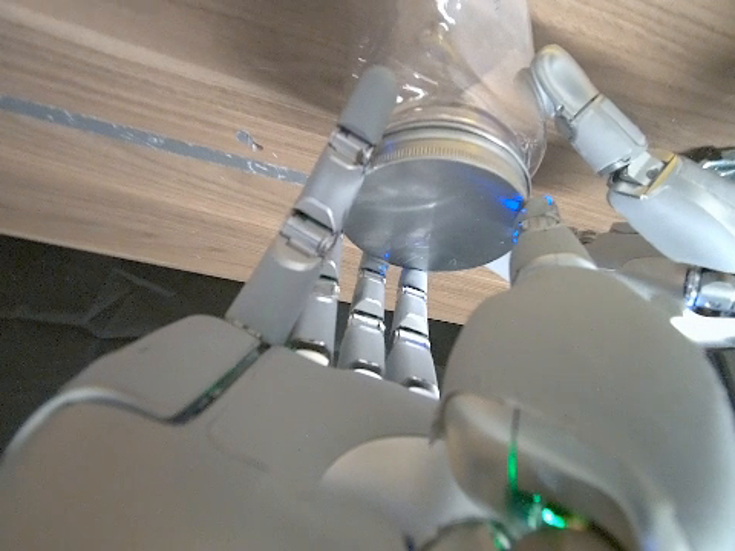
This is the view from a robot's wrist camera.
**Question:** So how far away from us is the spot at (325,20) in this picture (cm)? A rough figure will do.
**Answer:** around 18 cm

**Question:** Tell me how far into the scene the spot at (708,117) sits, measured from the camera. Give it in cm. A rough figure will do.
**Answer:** around 20 cm

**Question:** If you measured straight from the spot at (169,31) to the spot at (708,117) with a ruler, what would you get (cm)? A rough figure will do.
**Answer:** around 32 cm

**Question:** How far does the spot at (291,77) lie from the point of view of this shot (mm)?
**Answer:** around 206 mm

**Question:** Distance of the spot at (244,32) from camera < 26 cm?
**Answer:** yes

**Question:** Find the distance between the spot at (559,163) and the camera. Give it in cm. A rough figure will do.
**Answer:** around 24 cm

